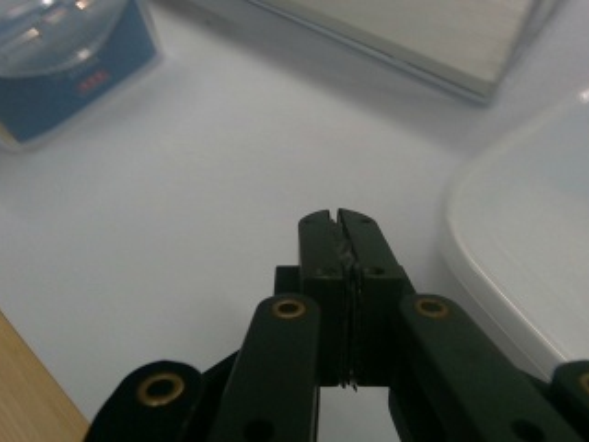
What's the distance to the lidded container at (39, 63) from the camera position? Use centimetres.
=> 20.4
Does the camera see the spot at pixel (389, 26) at a greater distance than the spot at pixel (277, 317)? Answer yes or no.
=> yes
Estimate the camera's range to the spot at pixel (153, 61). Use centimetres.
=> 26.2
What depth does the camera see the spot at pixel (512, 275) at? Use centimetres.
=> 17.4
Say which is more distant from the camera: the spot at pixel (407, 391) or the spot at pixel (221, 216).
=> spot at pixel (221, 216)
From this vantage point, how far off is the spot at pixel (138, 192)? Use centimetres.
=> 21.5
What's the 3D distance the spot at pixel (277, 317) to the lidded container at (39, 63)? Use centimetres.
=> 20.8
